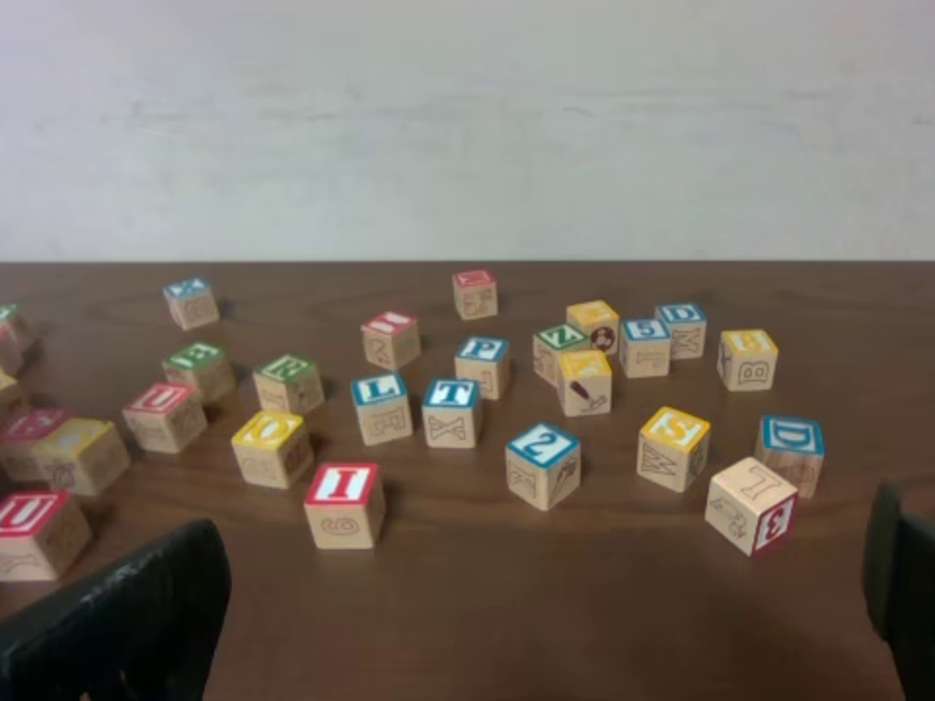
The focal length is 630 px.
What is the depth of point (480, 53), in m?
0.534
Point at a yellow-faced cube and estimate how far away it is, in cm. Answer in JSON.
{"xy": [748, 349], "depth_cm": 42.0}
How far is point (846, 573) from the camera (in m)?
0.300
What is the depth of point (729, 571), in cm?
30.2
